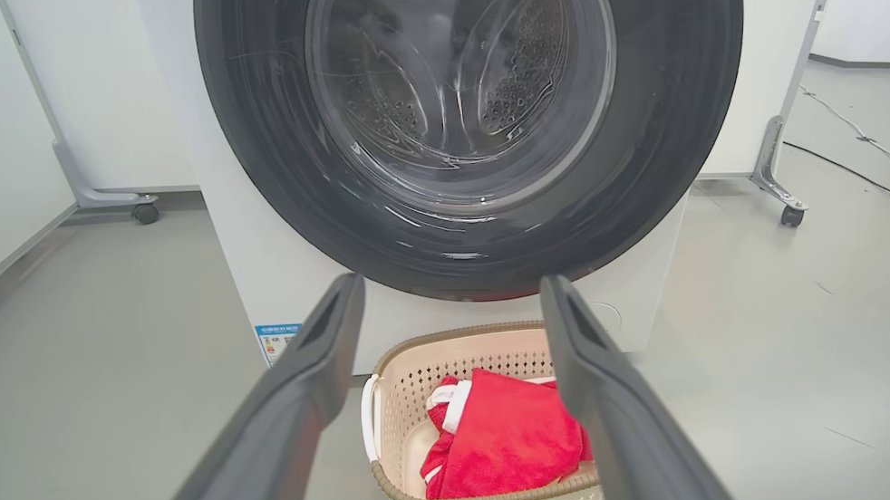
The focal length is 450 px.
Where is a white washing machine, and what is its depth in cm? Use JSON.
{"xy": [450, 58], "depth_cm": 47.7}
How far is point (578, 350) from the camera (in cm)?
7.7
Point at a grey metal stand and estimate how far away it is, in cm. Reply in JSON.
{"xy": [92, 198], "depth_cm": 108.3}
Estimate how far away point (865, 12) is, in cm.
262.1
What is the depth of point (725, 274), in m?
0.89
